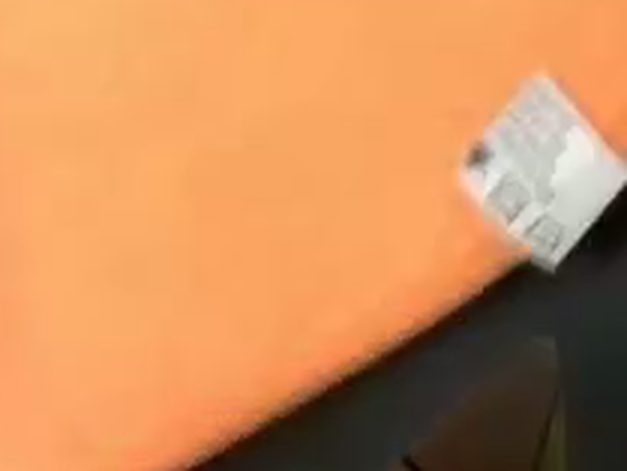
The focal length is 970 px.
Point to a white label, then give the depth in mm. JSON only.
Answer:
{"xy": [544, 172], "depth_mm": 134}

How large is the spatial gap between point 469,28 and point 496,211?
0.101ft

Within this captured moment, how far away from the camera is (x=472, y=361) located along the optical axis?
153 millimetres

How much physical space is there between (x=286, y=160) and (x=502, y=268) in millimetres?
41

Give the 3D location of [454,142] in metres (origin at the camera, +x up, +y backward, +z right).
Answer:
(0.014, -0.149, 0.022)

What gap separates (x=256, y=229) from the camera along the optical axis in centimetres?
16.8

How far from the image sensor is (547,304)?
147 mm

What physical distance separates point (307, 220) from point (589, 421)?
0.183 ft

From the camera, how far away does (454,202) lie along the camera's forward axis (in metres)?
0.149

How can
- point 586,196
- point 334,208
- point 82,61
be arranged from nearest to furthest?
1. point 586,196
2. point 334,208
3. point 82,61

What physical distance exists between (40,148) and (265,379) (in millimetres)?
63

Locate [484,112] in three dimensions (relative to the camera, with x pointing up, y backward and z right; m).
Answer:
(0.019, -0.147, 0.026)

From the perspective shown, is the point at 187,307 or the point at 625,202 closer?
the point at 625,202

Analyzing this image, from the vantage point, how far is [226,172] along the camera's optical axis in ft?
0.563

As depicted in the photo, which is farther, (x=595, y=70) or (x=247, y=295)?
(x=247, y=295)

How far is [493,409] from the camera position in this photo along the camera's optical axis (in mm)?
85

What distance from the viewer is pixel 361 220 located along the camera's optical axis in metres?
0.157

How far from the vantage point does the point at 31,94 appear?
0.640ft
